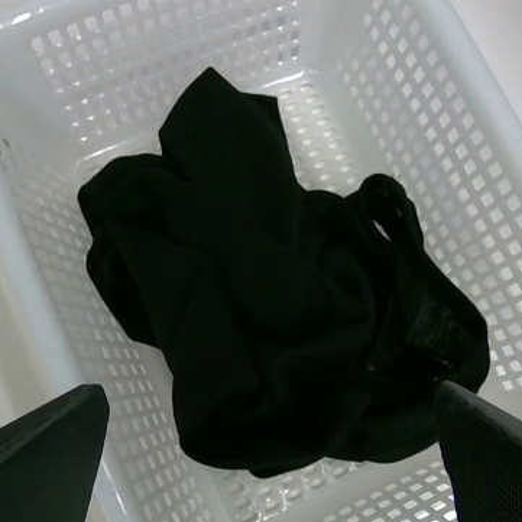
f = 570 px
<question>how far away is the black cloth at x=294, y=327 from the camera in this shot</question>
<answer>0.275 metres</answer>
